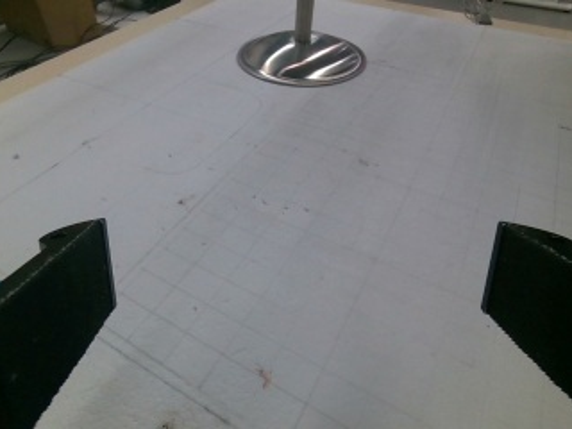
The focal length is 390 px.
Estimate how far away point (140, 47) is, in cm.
47.7
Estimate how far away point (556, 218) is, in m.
0.270
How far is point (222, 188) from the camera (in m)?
0.291
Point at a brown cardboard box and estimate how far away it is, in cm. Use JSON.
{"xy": [54, 22], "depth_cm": 184.2}
